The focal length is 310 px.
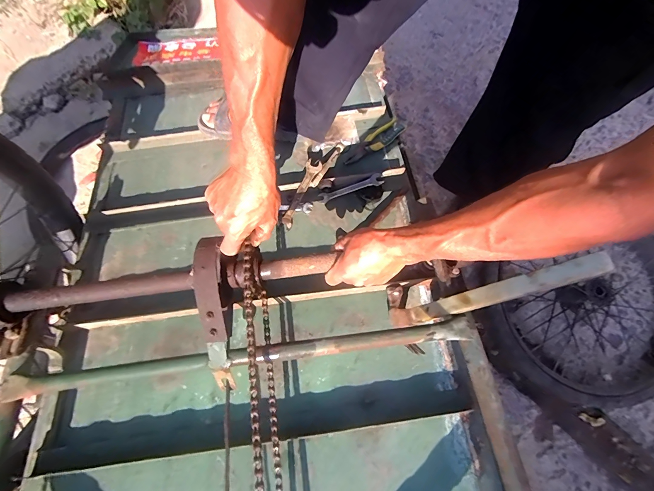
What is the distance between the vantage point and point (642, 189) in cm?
24.1

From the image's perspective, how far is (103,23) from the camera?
1.263m

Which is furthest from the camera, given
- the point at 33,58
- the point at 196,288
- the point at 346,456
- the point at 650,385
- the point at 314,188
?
the point at 33,58

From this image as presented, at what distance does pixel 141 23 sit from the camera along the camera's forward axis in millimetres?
1251

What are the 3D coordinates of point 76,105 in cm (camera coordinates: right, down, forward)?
(-92.7, -51.9, 114.7)

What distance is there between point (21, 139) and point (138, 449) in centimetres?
123.3

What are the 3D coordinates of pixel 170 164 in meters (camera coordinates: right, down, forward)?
(-0.387, -0.202, 0.770)

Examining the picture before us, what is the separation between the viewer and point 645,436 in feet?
3.102

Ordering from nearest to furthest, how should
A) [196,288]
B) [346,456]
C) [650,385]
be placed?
[196,288] → [346,456] → [650,385]

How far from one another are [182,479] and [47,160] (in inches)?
43.63

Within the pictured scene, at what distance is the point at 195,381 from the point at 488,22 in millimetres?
1627

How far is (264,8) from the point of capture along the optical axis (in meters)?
0.276

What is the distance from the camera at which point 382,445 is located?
0.506 meters

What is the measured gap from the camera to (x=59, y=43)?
1.222 m

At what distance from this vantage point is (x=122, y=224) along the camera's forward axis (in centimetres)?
68.6

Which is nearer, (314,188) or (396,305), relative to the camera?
(396,305)

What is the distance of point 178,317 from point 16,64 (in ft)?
4.450

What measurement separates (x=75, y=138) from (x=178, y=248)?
2.598 feet

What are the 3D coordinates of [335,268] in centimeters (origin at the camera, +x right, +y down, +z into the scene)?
(1.2, 3.5, 46.2)

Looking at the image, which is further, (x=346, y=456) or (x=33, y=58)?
(x=33, y=58)

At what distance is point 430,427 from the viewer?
1.681 ft

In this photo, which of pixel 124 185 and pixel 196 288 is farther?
pixel 124 185

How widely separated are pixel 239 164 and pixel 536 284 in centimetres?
41.5
